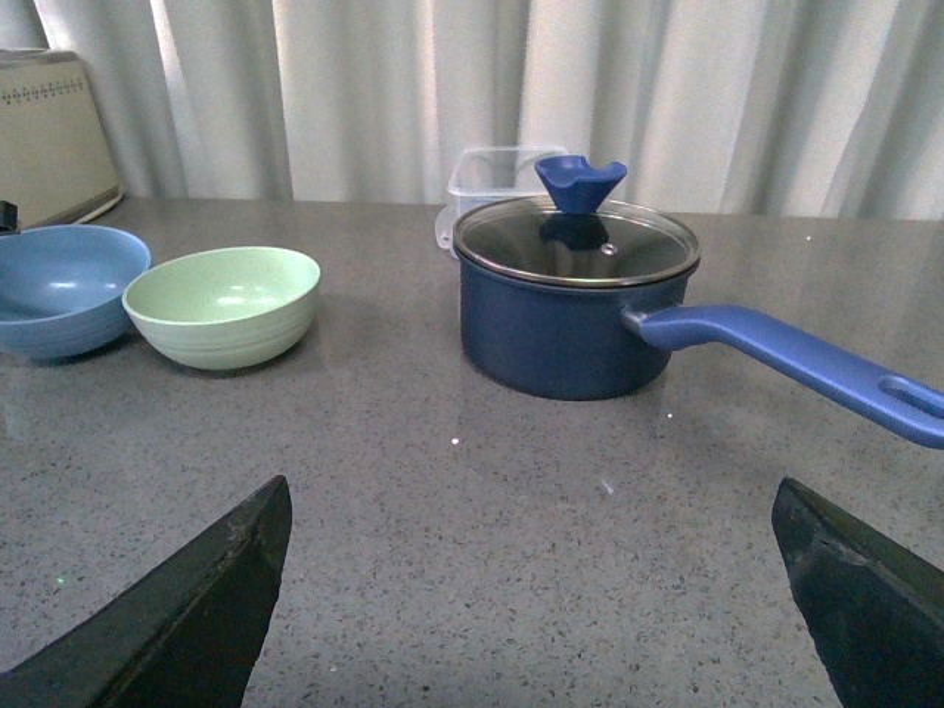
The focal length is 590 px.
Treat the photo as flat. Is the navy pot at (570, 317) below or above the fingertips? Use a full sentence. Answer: The navy pot at (570, 317) appears above the fingertips in the photo.
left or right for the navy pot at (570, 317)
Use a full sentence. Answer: In the photo, the navy pot at (570, 317) is found to the right of the gripper.
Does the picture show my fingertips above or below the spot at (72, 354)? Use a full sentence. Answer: The fingertips appear below the spot at (72, 354) in the picture.
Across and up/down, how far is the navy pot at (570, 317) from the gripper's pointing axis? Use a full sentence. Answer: The sideways and vertical offset from the gripper's axis to the navy pot at (570, 317) is 2 in right and 3 in down.
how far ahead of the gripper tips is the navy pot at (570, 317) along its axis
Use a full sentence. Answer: The forward distance from the fingertips along the tool axis to the navy pot at (570, 317) is 10 in.
